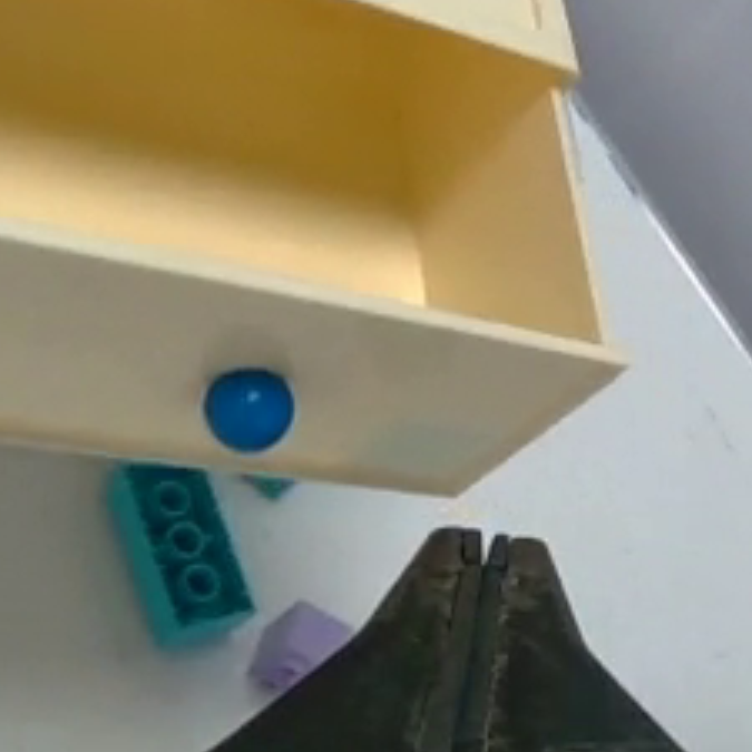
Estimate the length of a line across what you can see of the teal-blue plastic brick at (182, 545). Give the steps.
True size ≈ 3.4 cm
Edge pixels: (131, 564), (225, 531)
Size in the image = √((225 − 131)² + (564 − 531)²) = 100 px
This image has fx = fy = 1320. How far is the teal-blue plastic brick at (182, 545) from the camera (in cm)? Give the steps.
Distance from the camera = focal length × true size ÷ size in the image = 1320 × 3.4 ÷ 100 = 44.9 cm
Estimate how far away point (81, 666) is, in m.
0.44
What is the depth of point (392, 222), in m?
0.38
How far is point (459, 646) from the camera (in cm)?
10.7
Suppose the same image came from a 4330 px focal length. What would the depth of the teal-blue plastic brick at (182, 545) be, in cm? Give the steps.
Distance from the camera = focal length × true size ÷ size in the image = 4330 × 3.4 ÷ 100 = 147.2 cm
